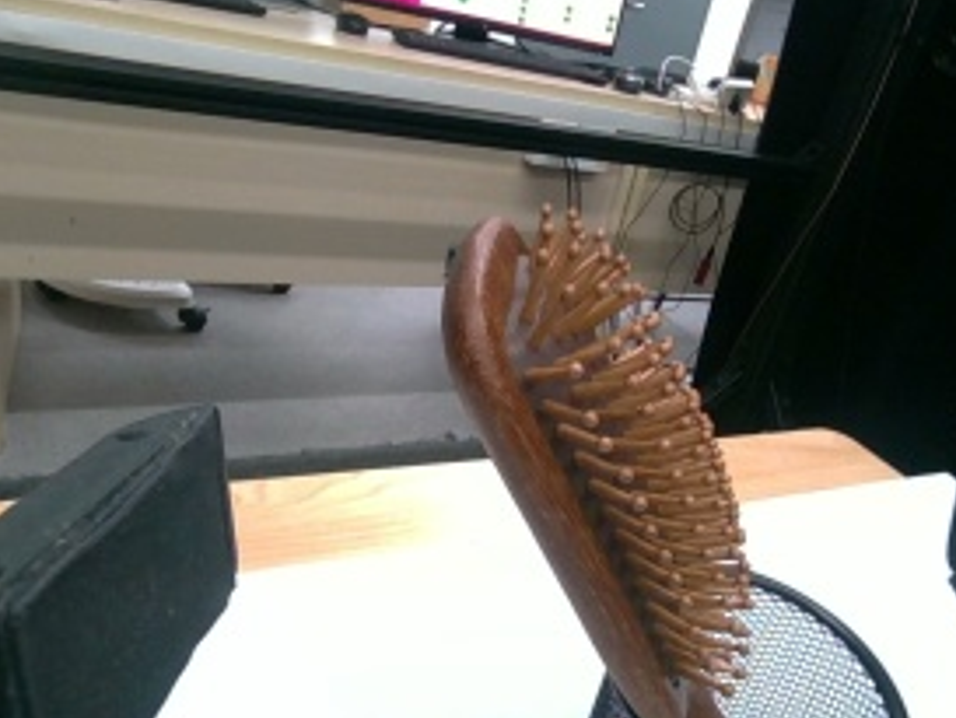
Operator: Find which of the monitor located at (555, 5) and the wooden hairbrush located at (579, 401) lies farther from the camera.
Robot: monitor
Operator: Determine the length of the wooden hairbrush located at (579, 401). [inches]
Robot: 4.7
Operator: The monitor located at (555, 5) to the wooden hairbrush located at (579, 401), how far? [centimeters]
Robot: 169.4
